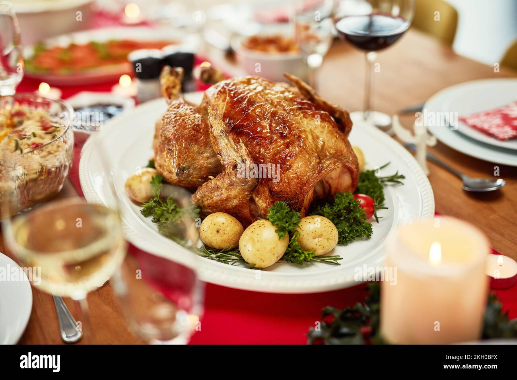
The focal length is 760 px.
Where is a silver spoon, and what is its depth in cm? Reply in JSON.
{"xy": [466, 179], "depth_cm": 97.6}
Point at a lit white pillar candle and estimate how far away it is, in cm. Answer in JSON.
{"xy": [435, 283], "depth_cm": 60.6}
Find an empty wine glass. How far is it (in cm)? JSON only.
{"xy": [165, 278], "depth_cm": 66.5}
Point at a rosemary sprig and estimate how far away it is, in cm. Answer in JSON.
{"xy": [224, 256], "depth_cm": 81.7}
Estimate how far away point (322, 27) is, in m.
1.137
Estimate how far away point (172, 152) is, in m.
0.885
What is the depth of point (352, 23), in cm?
108.7
